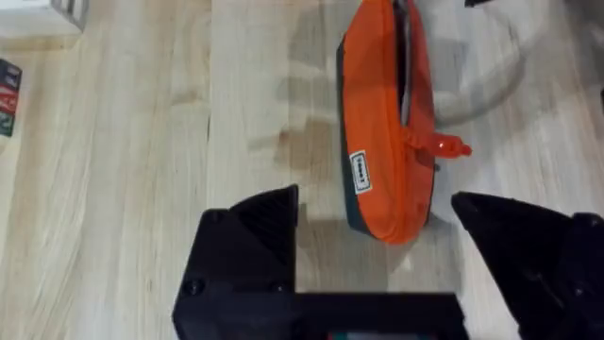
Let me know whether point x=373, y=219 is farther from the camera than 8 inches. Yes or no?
yes
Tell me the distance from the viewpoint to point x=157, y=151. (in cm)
About 38.4 centimeters.
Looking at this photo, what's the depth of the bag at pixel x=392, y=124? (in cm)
Looks like 25.9 centimeters.
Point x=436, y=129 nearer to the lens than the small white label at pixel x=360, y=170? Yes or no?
no
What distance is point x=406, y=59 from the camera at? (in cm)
Point x=406, y=59 sits about 27.3 centimeters away.
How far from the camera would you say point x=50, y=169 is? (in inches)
15.5 inches from the camera.
